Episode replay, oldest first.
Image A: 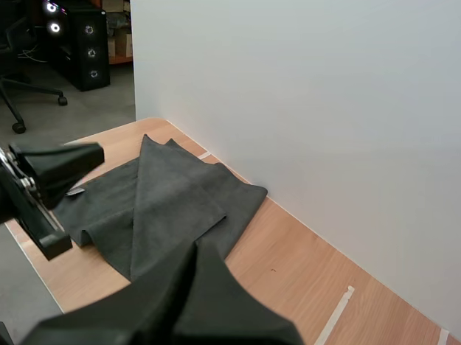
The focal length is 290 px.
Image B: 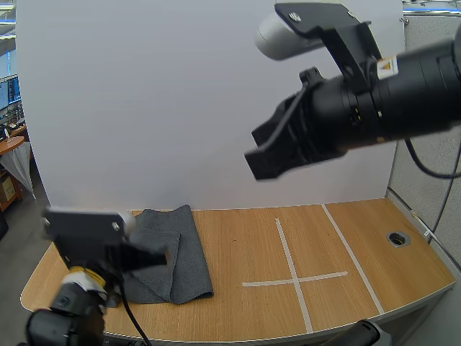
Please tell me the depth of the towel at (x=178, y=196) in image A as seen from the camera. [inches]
24.0 inches.
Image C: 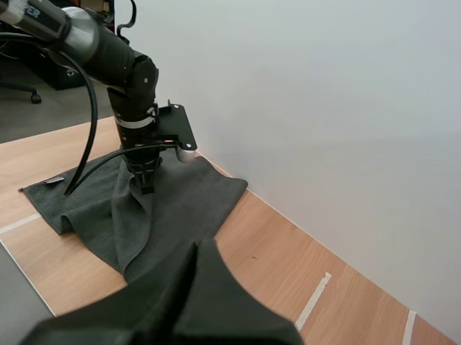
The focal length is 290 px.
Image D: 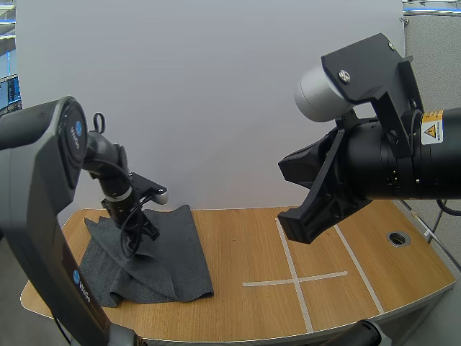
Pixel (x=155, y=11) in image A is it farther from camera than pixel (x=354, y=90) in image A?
yes
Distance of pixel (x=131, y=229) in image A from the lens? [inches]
That's 20.8 inches.
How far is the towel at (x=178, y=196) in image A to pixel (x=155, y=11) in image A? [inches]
Best guess: 17.2 inches.
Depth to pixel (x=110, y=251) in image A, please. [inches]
19.2 inches.
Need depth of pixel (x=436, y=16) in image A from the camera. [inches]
Its depth is about 13.5 inches.
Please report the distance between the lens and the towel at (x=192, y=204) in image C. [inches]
Around 23.5 inches.
